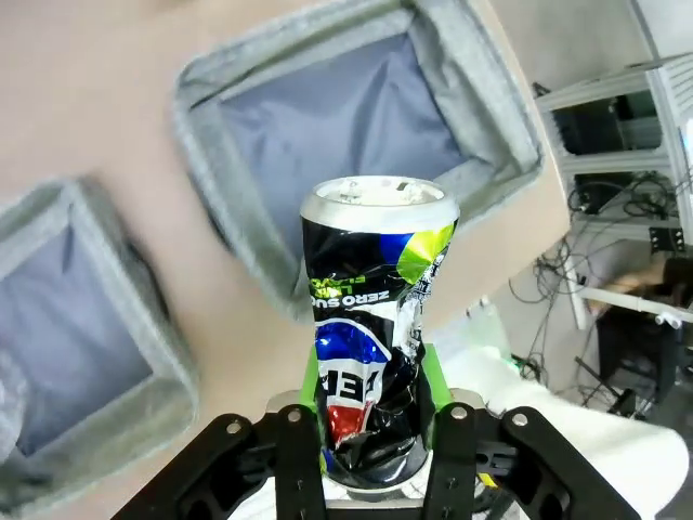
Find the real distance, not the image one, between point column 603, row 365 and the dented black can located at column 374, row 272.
roughly 2.485 m
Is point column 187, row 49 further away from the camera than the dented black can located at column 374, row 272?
yes
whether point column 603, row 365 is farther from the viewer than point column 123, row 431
yes
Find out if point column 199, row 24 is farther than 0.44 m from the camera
no
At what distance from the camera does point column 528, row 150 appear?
roughly 0.347 m
